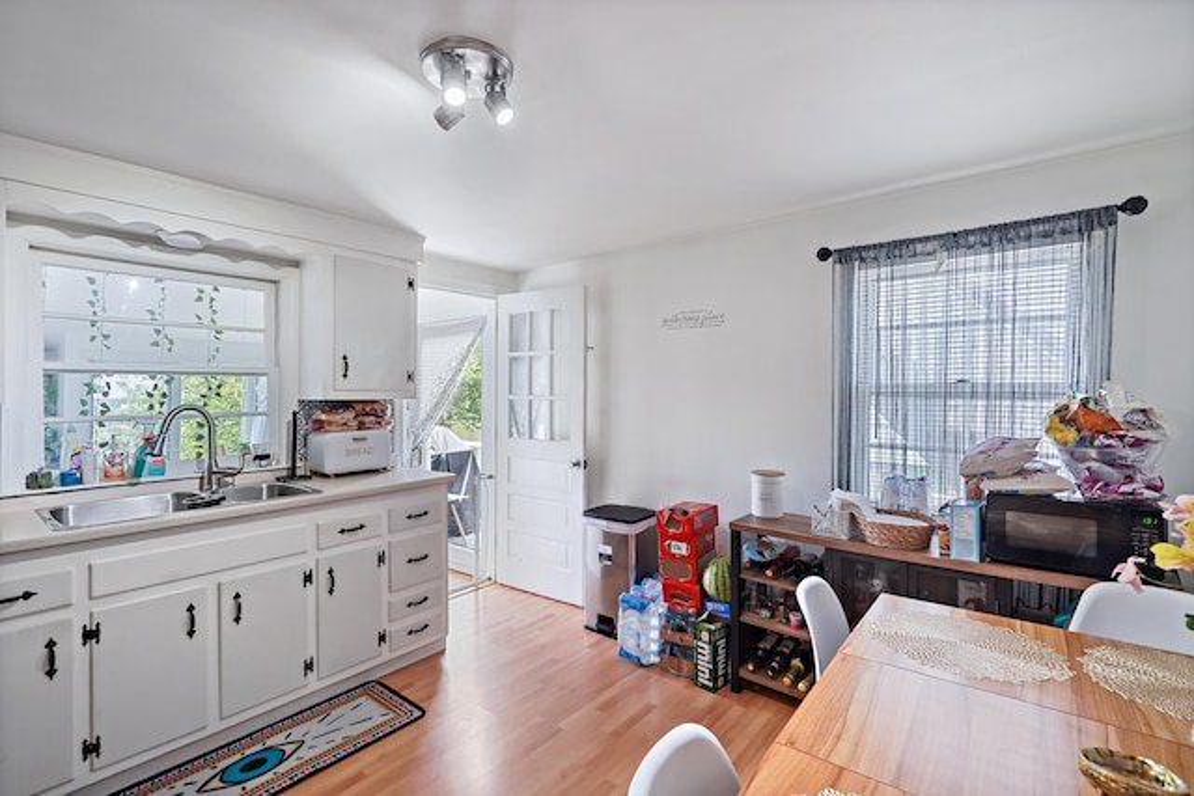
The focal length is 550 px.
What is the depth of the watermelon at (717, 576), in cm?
270.9
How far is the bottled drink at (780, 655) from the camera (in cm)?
258.2
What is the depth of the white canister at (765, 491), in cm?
264.5
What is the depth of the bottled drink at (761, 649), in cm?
264.7
